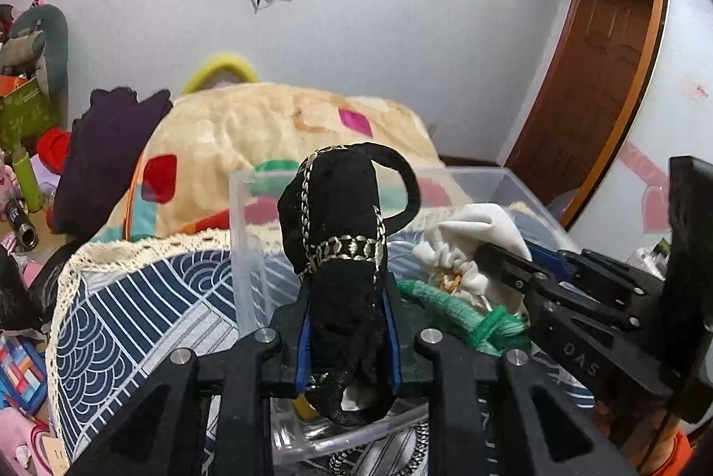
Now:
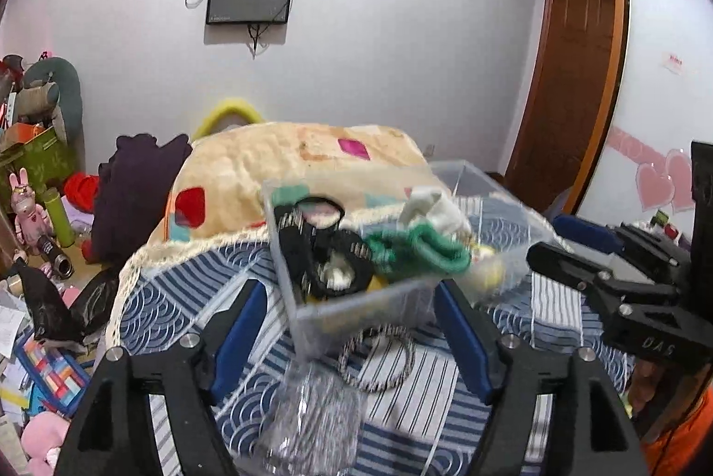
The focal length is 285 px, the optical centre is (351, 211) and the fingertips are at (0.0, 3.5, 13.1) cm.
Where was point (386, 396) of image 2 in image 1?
out of view
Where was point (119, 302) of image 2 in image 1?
[57, 320]
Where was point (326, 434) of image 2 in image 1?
out of view
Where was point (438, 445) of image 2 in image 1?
out of view
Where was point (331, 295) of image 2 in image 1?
[330, 420]
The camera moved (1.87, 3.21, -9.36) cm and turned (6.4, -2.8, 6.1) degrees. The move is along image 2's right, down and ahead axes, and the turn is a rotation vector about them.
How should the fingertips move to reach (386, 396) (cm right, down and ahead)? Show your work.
Same point in image 1: out of view, so can't triangulate
Depth ≈ 17.9 cm
Right of the camera ≈ 2.7 cm
Down from the camera ≈ 13.8 cm
From the fingertips = (right, down, depth) - fingertips = (2.7, 13.8, 17.9) - (0.0, 3.5, 13.1) = (2.7, 10.3, 4.8) cm
Between the fingers? no
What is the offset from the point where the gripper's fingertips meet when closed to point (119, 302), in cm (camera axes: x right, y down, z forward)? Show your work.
Same point in image 1: (57, 320)
Lens distortion: too large to triangulate
Depth ≈ 21.6 cm
Right of the camera ≈ -24.7 cm
Down from the camera ≈ 9.7 cm
From the fingertips = (right, down, depth) - fingertips = (-24.7, 9.7, 21.6) - (0.0, 3.5, 13.1) = (-24.7, 6.2, 8.5) cm
Between the fingers? no
